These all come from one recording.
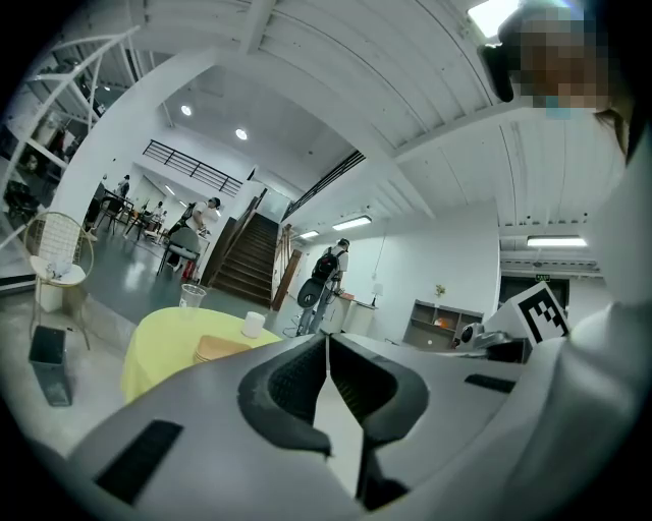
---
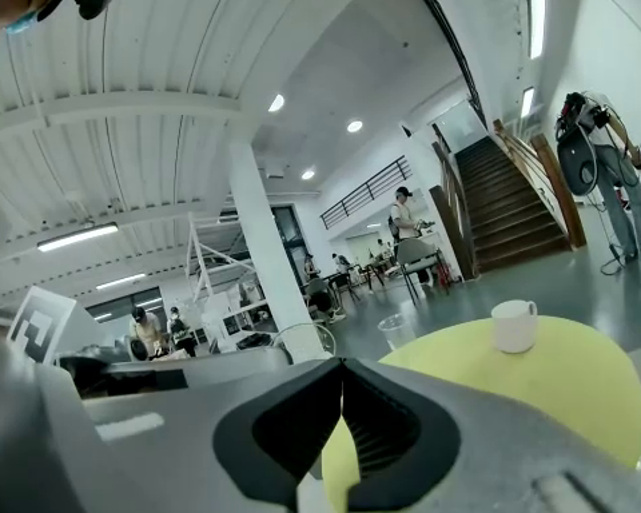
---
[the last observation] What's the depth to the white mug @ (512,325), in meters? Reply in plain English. The photo places the white mug @ (512,325) at a depth of 0.28 m.
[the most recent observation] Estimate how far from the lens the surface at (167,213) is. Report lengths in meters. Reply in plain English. From the lens, the surface at (167,213) is about 2.68 m away.
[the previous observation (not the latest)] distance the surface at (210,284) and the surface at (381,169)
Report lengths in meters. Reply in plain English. The vector from the surface at (210,284) to the surface at (381,169) has a length of 3.17 m.
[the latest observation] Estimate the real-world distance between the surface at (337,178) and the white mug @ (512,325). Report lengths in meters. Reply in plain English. Straight-line distance, the surface at (337,178) to the white mug @ (512,325): 8.09 m.
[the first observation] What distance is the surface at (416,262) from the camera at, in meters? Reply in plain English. Measured from the camera, the surface at (416,262) is 2.18 m away.
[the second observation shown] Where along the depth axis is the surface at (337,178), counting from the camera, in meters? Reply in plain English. The distance between the camera and the surface at (337,178) comes out to 7.69 m.
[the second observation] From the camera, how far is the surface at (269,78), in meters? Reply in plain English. The camera sees the surface at (269,78) at a depth of 1.31 m.
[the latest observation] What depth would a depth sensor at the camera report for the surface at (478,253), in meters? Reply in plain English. The photo places the surface at (478,253) at a depth of 2.24 m.
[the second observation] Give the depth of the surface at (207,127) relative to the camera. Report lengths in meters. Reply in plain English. Along the camera's viewing axis, the surface at (207,127) is 1.79 m out.
